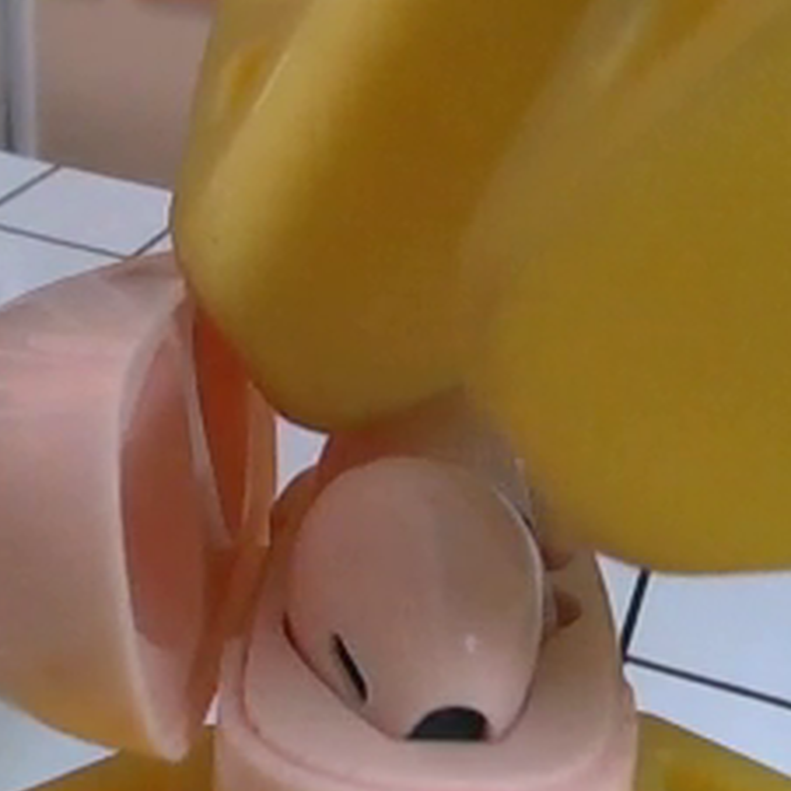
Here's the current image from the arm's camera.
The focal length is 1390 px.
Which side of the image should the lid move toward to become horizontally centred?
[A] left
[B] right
B
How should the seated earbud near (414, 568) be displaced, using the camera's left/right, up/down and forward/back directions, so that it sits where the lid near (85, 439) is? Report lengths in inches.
Left: 0.6 inches / up: 0.3 inches / back: 0.1 inches.
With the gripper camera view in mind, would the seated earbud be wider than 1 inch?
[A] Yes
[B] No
B
